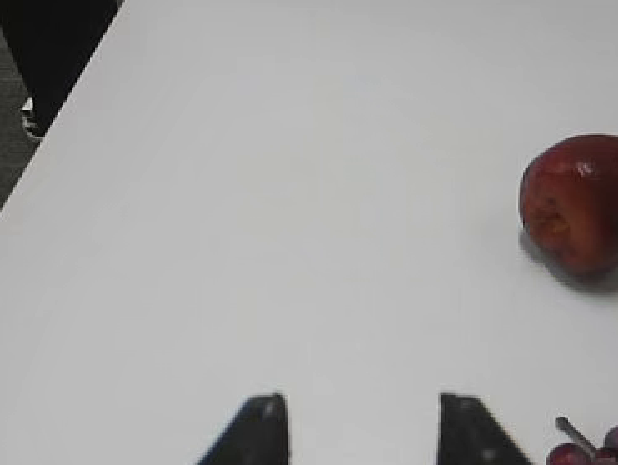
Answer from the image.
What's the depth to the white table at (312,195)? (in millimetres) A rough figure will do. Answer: 497 mm.
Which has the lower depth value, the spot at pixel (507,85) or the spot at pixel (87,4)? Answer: The spot at pixel (507,85).
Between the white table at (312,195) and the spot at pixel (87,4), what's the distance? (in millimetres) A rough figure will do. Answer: 872 mm.
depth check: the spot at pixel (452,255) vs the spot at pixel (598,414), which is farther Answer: The spot at pixel (452,255).
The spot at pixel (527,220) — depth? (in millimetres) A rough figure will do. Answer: 429 mm.
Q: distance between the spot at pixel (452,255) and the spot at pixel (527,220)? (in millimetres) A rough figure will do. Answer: 46 mm.
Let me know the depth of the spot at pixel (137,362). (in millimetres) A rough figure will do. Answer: 427 mm.
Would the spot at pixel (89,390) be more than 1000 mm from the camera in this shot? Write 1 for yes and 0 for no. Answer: 0
